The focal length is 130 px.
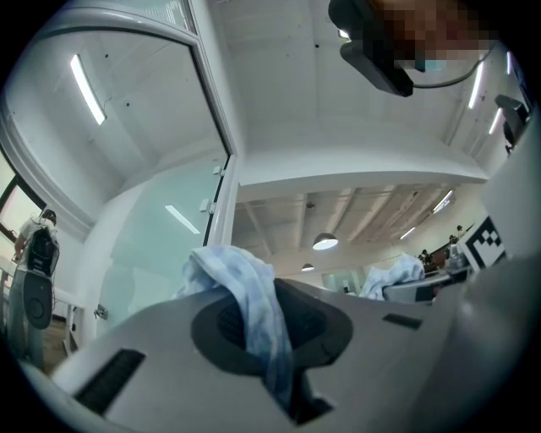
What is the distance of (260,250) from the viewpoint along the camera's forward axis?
5.782 m

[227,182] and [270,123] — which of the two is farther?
[270,123]

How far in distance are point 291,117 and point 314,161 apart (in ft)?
3.927

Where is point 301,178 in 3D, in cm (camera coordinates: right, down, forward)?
(25.6, -31.8, 101.2)

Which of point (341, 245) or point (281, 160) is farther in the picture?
point (341, 245)

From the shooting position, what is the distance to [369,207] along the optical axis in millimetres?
4034

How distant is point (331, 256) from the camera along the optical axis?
5.753 m

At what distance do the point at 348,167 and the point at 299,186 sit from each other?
50.8 cm

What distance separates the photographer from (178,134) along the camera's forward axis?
1570mm

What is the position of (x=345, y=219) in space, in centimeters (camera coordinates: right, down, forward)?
(293.9, 11.8, 457.8)

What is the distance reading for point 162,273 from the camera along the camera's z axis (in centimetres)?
47.4

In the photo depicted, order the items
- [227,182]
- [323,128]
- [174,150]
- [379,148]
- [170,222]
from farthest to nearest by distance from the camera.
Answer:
[174,150]
[323,128]
[379,148]
[227,182]
[170,222]

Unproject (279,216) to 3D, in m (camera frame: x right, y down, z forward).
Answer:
(0.282, 0.014, 3.939)

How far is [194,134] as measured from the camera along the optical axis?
64.84 inches

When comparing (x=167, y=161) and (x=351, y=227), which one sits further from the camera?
(x=351, y=227)

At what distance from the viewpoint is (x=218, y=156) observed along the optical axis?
97.6 centimetres

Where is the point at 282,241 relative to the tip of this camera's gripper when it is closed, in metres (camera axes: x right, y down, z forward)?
(0.522, 1.013, 5.235)

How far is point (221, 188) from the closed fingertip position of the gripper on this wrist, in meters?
0.759

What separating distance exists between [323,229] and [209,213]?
16.800ft

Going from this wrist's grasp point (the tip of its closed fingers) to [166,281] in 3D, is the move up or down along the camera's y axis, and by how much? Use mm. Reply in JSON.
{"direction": "down", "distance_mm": 245}

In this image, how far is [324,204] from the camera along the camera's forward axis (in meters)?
3.800

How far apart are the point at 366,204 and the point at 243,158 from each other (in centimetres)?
451.4

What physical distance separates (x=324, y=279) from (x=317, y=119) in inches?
239.40

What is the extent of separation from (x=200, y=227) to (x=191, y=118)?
1906 millimetres

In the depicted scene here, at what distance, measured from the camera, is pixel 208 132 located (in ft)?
5.424

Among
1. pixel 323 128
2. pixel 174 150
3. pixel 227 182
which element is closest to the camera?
pixel 227 182

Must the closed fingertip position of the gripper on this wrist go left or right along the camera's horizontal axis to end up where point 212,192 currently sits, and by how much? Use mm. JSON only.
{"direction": "left", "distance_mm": 360}
